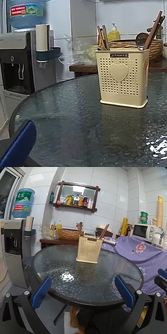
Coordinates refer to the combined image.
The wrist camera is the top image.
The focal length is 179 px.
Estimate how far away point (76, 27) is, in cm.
126.1
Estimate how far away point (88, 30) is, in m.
1.436
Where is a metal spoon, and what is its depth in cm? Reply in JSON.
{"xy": [141, 41], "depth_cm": 48.8}
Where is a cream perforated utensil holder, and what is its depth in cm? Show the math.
Position in the image: (122, 80)
Opposite edges: (99, 78), (147, 78)
Apparent span = 147 − 99 = 48 px
Real span ≈ 13.7 cm
Distance = focal length × real span ÷ apparent span = 179 × 13.7 ÷ 48 = 51.1 cm
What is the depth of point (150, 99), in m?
0.535
